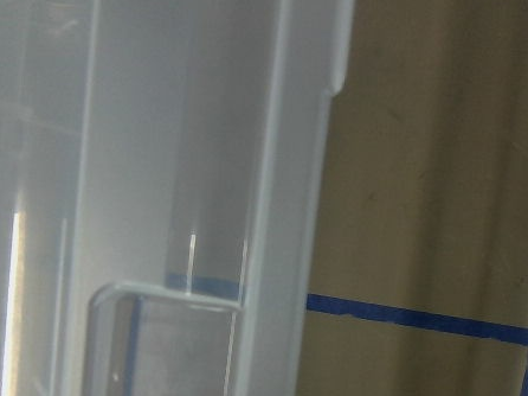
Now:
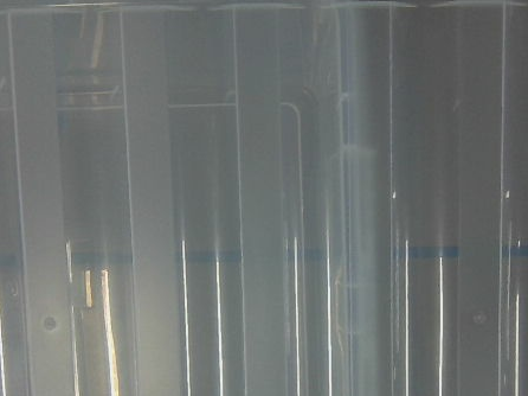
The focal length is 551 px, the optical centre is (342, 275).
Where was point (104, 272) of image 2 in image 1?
out of view
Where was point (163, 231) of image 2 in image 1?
out of view
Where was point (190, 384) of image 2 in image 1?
out of view
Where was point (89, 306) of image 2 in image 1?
out of view
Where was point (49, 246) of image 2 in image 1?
out of view
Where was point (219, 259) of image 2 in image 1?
out of view
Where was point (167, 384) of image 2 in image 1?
out of view
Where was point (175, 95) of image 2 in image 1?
out of view
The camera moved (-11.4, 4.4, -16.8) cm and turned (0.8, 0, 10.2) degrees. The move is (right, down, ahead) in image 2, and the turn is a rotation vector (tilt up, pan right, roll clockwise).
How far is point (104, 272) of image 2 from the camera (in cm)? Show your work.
Same point in image 1: out of view, so can't triangulate
Depth ≈ 48.1 cm
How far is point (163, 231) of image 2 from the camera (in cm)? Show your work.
Same point in image 1: out of view, so can't triangulate
Depth ≈ 48.0 cm
